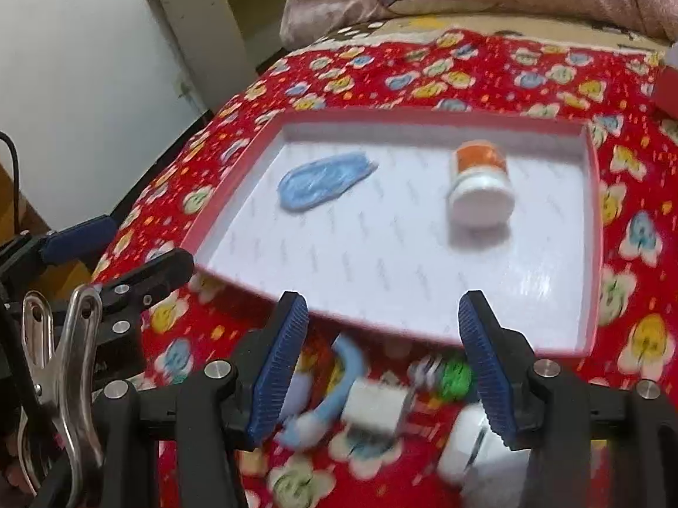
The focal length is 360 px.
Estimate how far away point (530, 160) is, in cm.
26.2
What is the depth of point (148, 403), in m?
0.062
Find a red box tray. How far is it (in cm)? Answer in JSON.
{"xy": [594, 235], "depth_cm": 18.7}
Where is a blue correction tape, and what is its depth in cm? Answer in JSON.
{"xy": [323, 181], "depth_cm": 28.6}
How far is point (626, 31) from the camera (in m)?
0.481
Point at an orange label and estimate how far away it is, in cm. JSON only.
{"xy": [479, 156], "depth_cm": 22.1}
